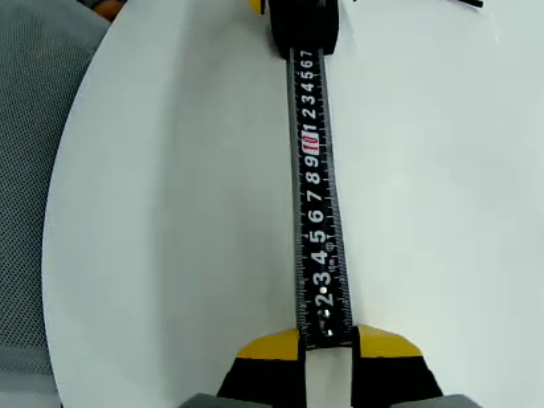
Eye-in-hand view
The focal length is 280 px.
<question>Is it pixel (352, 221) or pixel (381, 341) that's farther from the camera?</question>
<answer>The farther one is pixel (352, 221).</answer>
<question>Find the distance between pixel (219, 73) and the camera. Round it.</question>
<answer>Maybe 19 cm.</answer>
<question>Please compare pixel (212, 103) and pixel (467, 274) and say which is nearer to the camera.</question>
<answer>Closer: pixel (467, 274)</answer>
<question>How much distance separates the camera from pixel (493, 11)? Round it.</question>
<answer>It's roughly 16 cm from the lens.</answer>
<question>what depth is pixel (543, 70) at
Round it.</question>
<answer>I'd estimate 13 cm.</answer>
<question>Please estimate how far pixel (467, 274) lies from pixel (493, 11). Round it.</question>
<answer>About 25 cm, straight-line.</answer>
